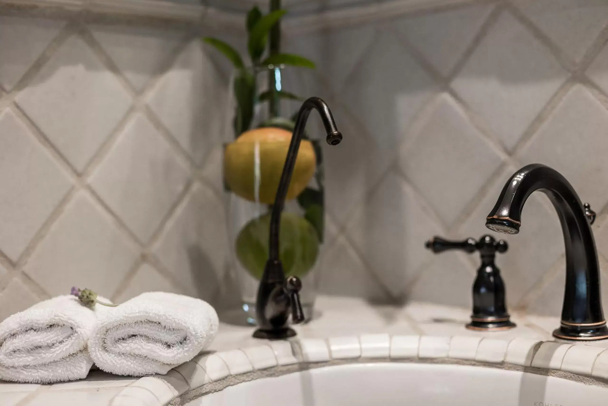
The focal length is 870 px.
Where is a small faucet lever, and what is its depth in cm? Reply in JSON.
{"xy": [482, 282], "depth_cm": 88.5}
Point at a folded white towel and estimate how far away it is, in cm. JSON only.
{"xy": [152, 334], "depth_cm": 75.3}
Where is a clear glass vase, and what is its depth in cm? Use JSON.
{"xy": [259, 195], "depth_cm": 91.4}
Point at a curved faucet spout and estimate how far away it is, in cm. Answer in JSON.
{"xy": [273, 271], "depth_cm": 86.3}
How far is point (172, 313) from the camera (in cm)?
75.1
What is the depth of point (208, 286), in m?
1.007
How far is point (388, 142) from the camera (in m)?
1.019
